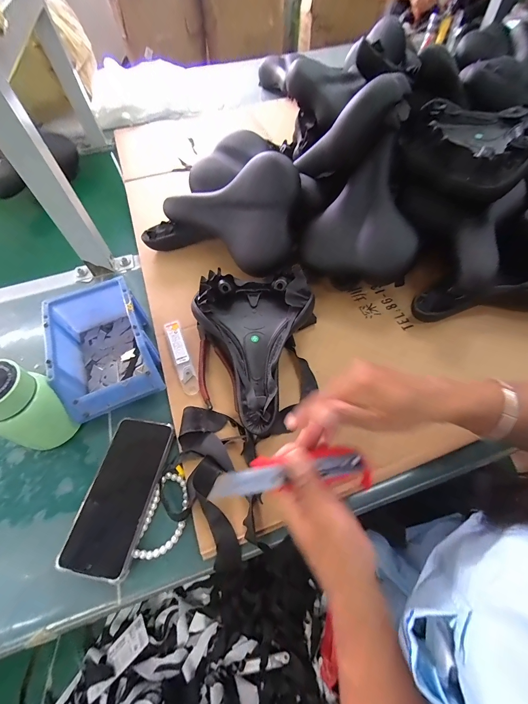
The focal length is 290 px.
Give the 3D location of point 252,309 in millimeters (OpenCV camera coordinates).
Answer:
(-17, -64, 433)

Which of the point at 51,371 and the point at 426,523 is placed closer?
the point at 51,371

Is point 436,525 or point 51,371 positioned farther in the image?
point 436,525

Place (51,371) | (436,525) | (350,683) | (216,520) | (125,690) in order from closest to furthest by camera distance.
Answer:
(350,683) → (216,520) → (51,371) → (436,525) → (125,690)

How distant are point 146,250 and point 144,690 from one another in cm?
104.2

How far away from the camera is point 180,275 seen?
0.524 m

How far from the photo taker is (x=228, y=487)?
0.780ft

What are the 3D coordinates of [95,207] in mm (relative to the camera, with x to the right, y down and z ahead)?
(-522, -446, 892)

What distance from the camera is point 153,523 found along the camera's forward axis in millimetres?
326

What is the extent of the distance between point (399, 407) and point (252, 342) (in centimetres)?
21.0

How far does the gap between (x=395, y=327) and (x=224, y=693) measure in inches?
39.36

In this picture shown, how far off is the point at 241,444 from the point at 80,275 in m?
0.451

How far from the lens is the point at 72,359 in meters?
0.415

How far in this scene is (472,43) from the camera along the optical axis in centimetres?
80.2

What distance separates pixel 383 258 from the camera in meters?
0.412

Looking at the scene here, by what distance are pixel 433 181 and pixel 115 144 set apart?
86.6 cm

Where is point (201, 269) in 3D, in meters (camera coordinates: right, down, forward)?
(-0.113, -0.147, 0.516)

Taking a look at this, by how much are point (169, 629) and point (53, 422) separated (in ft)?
2.669

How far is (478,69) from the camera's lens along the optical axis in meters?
0.484

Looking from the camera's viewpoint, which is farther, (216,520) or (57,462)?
(57,462)

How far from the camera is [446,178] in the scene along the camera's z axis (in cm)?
40.8

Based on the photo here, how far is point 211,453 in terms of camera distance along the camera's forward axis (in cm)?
34.7

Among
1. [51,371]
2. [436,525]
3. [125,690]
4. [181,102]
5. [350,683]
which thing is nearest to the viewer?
[350,683]
